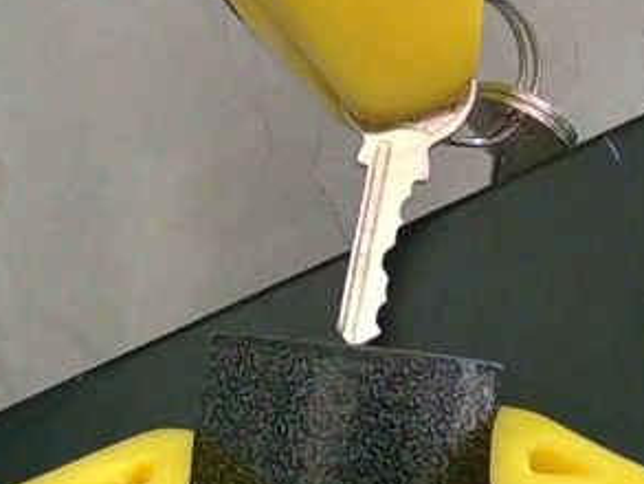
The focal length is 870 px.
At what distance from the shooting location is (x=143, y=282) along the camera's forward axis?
0.968 ft

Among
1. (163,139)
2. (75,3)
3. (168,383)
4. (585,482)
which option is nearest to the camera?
(585,482)

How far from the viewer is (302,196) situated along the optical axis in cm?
29.9

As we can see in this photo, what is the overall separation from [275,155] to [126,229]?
0.058m

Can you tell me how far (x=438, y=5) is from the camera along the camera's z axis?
9.6cm

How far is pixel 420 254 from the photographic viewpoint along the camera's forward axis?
0.110 metres

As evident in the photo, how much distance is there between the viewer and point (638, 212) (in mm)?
109

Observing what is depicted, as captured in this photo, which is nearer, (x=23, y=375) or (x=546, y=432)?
(x=546, y=432)

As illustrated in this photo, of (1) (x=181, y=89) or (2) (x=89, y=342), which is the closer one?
(2) (x=89, y=342)

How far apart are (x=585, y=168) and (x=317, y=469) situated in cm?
5.2

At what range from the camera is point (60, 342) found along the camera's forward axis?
292 millimetres

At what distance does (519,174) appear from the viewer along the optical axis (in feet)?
0.367

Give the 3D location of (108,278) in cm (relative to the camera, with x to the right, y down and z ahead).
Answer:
(-7.2, 1.2, 29.7)

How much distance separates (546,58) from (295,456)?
0.248 m

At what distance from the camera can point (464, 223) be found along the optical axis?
110 mm

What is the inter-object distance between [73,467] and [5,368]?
0.740 feet

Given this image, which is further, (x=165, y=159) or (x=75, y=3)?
(x=75, y=3)

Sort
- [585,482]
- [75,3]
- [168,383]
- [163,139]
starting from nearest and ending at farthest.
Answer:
[585,482], [168,383], [163,139], [75,3]

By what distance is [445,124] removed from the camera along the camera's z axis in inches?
4.19

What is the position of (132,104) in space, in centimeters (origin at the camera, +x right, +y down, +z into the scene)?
(-7.0, -5.1, 31.6)

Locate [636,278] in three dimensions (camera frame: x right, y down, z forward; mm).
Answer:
(39, 4, 107)

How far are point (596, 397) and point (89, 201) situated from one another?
0.235 metres

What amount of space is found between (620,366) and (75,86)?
0.262 metres
